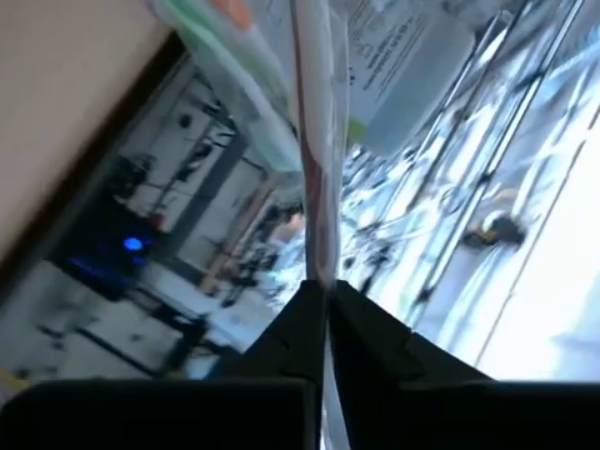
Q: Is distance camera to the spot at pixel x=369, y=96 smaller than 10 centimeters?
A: nope
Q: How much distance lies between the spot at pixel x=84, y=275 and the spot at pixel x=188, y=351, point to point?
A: 111.1 centimeters
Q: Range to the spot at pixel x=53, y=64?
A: 24.0 centimeters
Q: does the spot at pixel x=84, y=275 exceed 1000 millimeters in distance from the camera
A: yep
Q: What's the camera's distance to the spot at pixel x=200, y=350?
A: 301.1 centimeters
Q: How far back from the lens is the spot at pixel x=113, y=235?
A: 220.3 centimeters
